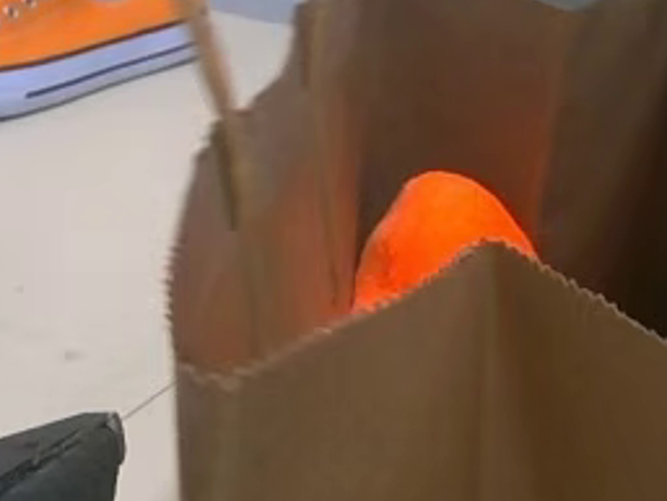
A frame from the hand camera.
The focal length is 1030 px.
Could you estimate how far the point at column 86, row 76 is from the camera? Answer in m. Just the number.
0.620

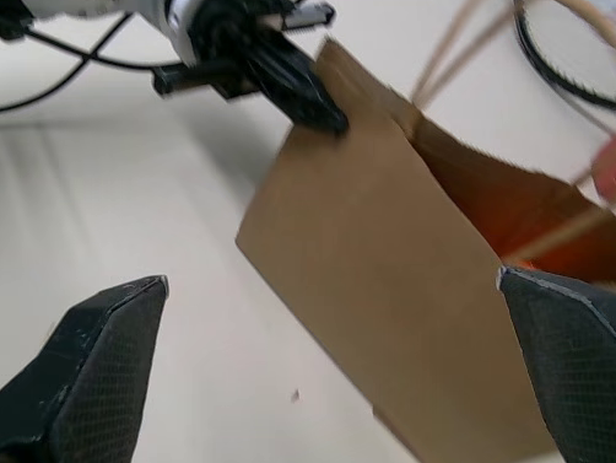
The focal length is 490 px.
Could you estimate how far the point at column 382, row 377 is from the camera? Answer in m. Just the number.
0.281

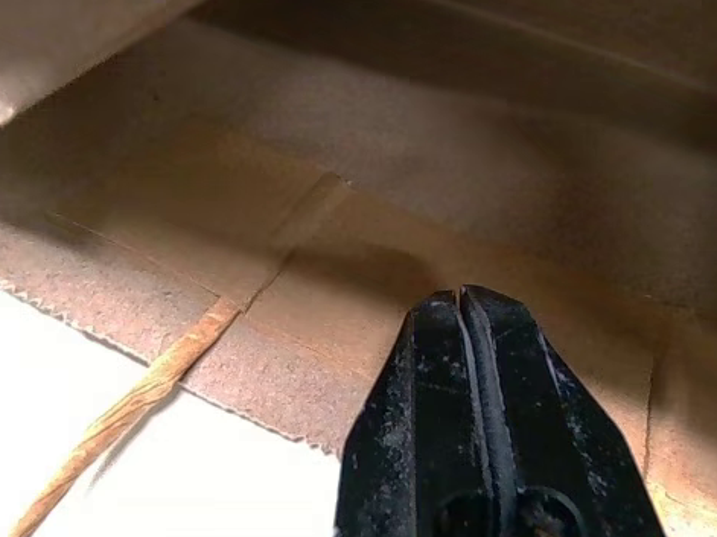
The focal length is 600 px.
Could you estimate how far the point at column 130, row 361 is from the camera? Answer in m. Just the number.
0.108

